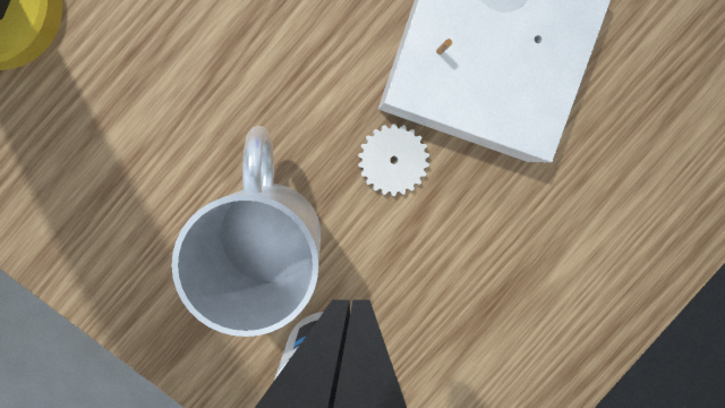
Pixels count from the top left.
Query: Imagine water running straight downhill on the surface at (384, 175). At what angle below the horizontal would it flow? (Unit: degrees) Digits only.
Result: 0
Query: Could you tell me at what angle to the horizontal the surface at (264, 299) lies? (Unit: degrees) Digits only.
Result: 90
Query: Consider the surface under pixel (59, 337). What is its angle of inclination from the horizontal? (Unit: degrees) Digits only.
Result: 90
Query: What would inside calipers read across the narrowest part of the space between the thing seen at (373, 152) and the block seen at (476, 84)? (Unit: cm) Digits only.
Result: 0.5
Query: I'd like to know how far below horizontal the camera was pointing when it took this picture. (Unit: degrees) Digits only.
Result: 83
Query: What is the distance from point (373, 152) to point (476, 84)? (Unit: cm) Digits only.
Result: 8.2
